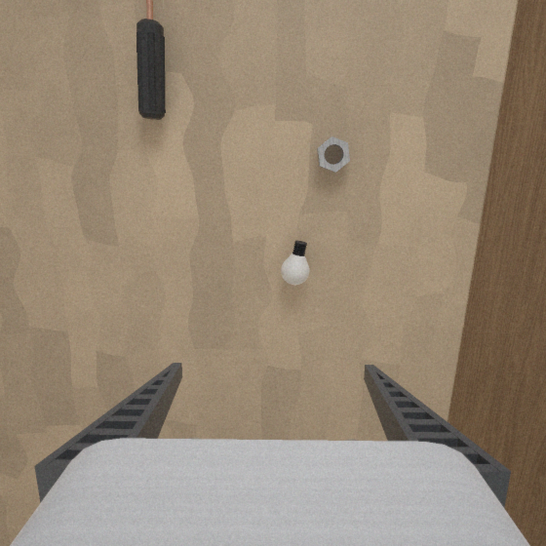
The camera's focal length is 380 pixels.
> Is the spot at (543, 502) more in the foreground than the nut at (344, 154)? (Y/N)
N
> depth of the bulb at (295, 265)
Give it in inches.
Its depth is about 13.5 inches.
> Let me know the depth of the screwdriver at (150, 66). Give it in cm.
Looks like 30.7 centimeters.
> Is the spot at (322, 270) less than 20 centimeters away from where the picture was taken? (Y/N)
N
